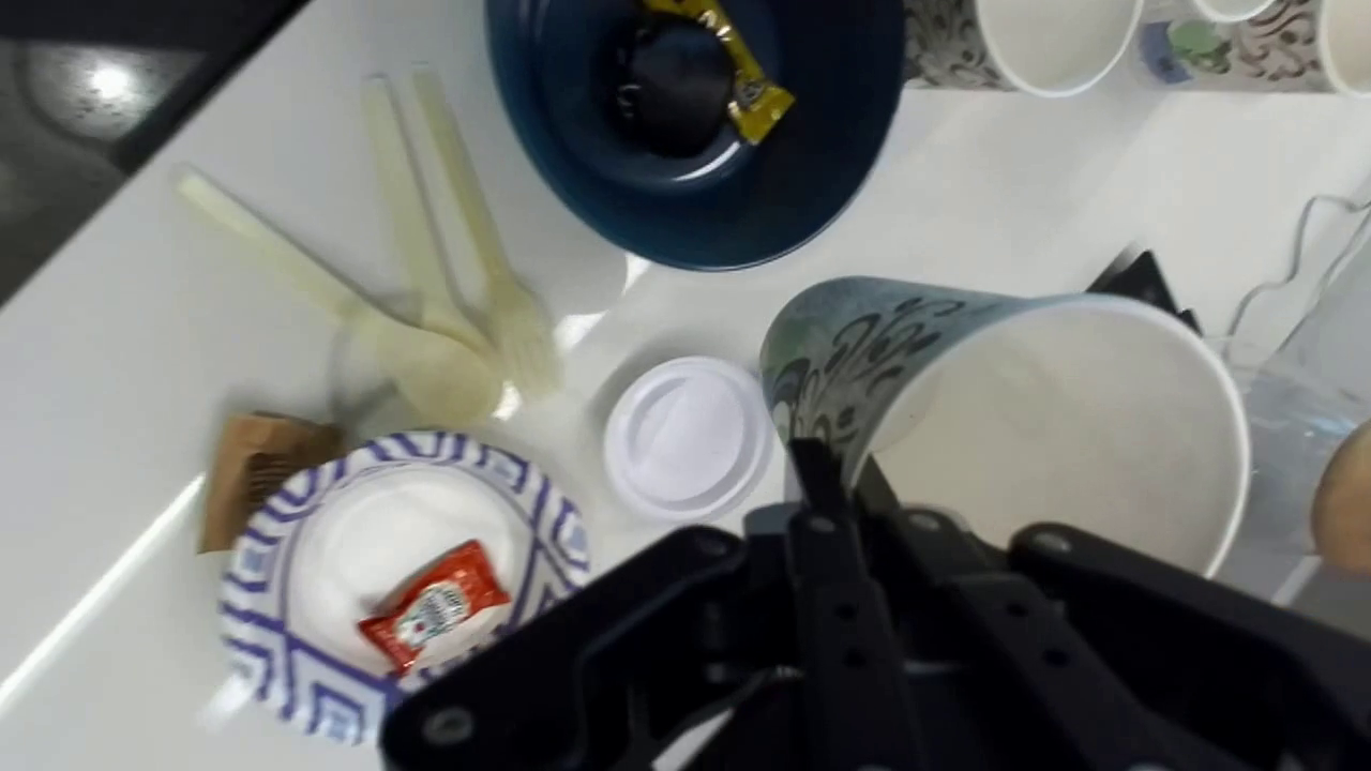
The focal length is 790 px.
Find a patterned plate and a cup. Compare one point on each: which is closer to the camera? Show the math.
Patterned plate: pixel (321, 553), depth: about 35.2 cm
Cup: pixel (1040, 46), depth: about 31.6 cm
Comparison: 31.6 < 35.2
Closer to the camera: cup
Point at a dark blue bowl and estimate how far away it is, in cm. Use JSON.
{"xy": [711, 212], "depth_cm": 36.6}
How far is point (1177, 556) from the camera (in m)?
0.167
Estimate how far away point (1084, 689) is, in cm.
8.2
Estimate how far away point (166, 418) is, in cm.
32.1
